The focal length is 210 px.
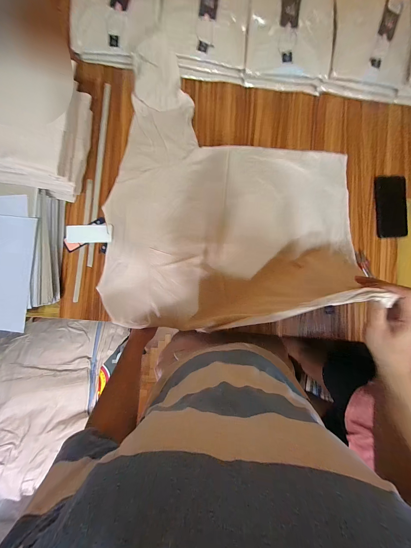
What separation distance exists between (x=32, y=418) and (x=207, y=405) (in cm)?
73.5

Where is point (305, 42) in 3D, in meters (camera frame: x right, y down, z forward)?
(0.238, -0.550, 0.504)

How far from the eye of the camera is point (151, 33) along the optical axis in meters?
0.504

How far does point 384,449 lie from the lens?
1.069 ft

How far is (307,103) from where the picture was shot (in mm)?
577

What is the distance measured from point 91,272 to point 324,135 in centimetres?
72.9

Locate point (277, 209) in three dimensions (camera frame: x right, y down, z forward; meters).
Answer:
(0.192, -0.171, 0.563)

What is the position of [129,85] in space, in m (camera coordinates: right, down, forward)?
(-0.203, -0.502, 0.565)

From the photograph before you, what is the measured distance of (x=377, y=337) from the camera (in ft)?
1.062

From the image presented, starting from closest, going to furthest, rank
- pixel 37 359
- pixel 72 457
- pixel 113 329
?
pixel 72 457 → pixel 37 359 → pixel 113 329

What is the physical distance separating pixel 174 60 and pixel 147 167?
25.2 centimetres

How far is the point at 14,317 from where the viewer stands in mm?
452

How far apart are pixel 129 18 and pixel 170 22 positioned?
9.7cm

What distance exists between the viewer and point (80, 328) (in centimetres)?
82.0

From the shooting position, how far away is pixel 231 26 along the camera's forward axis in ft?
1.634

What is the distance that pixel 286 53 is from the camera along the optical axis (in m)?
0.508

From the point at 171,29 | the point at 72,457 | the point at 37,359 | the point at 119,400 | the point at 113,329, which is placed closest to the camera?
the point at 72,457

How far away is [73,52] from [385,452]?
3.373 feet

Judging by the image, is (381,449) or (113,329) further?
(113,329)

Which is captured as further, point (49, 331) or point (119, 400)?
point (49, 331)

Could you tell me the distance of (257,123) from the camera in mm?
574

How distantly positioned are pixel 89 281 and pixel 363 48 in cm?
88.6
